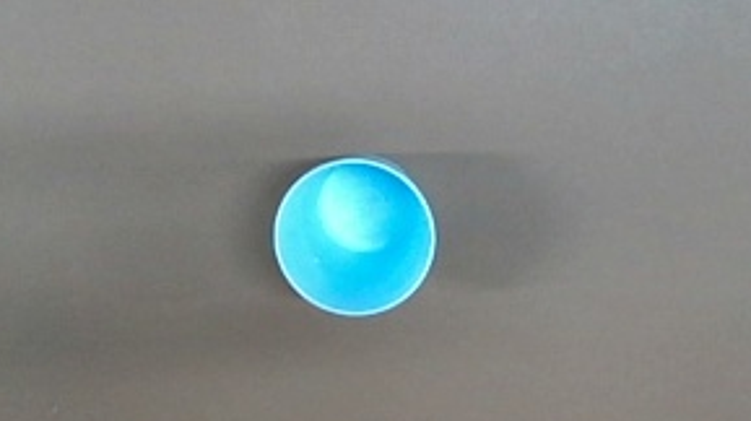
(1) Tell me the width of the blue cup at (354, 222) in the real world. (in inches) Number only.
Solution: 3.3
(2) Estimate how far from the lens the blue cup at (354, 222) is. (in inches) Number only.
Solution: 21.8
